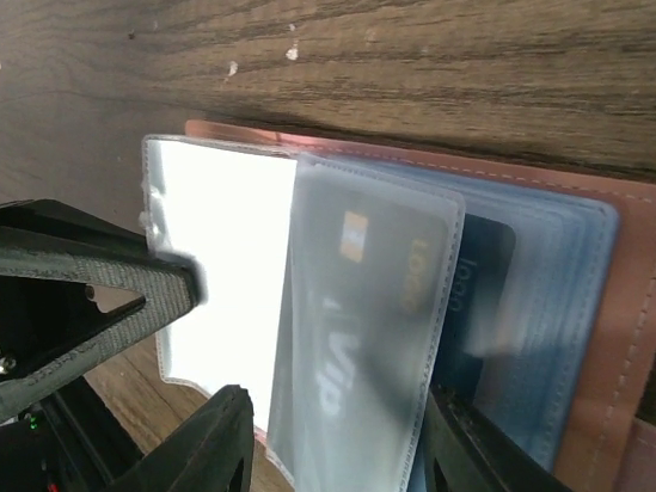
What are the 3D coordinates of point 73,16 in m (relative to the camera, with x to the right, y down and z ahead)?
(-0.156, -0.141, 0.283)

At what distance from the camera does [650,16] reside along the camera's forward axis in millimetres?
78

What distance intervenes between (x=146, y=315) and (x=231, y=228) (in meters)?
0.04

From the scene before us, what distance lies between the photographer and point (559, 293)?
3.26 inches

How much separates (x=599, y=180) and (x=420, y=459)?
67 mm

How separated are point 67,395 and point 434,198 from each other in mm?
351

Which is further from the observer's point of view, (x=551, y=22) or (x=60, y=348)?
(x=60, y=348)

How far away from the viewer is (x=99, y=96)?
0.26 m

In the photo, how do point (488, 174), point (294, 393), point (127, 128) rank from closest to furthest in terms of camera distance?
point (488, 174), point (294, 393), point (127, 128)

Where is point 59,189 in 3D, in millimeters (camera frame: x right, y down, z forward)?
(-189, -40, 326)

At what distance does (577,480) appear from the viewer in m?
0.09

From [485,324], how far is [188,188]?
10.6cm

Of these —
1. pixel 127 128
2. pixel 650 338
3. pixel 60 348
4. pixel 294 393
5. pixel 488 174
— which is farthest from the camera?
pixel 127 128

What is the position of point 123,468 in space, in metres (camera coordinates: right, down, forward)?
(-0.126, 0.138, 0.286)

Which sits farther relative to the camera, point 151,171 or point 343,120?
point 151,171

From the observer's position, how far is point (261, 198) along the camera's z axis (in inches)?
5.34

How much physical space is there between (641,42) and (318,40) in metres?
0.08

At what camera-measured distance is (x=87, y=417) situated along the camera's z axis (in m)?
0.32

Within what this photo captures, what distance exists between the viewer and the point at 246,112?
0.16 meters

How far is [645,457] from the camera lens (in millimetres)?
80

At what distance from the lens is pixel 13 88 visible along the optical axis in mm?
404

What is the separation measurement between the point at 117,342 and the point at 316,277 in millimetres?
82

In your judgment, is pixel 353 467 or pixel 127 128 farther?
pixel 127 128
